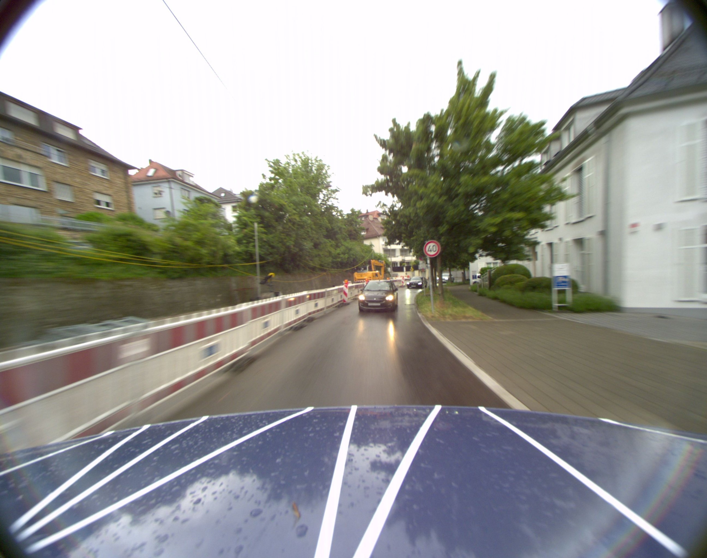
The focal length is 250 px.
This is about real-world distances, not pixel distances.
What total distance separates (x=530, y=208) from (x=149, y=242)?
15.3 metres

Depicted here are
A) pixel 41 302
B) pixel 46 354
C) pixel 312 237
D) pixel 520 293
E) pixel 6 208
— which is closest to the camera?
pixel 46 354

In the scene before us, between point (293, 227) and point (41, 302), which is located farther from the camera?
point (293, 227)

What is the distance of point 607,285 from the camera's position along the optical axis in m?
8.71

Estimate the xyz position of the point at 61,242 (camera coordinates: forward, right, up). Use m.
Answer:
(8.91, -10.54, 1.42)

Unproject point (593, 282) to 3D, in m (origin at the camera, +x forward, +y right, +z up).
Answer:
(9.65, 9.29, -0.05)

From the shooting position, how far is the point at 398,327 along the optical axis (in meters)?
8.16

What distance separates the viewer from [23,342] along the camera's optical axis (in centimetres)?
725

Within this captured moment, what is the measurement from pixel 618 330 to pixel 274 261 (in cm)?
2119

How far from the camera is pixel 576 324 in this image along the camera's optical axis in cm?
735

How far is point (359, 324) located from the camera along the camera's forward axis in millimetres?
8743

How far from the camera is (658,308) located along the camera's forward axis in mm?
7711

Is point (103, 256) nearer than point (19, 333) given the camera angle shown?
No

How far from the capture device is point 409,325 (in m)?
8.56

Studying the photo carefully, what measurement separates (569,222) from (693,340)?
7660 millimetres

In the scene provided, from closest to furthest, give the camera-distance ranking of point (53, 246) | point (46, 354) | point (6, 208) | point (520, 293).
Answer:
point (46, 354) < point (53, 246) < point (520, 293) < point (6, 208)

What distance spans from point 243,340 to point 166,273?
10810mm

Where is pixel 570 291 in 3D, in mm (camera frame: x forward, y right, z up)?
(8644, 7520, -346)

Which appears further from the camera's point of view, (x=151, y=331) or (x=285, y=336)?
(x=151, y=331)

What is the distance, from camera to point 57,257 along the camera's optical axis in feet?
28.2

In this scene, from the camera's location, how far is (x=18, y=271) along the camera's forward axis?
749cm

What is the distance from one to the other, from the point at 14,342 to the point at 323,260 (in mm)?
24546

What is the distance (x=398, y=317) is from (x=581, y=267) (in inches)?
340
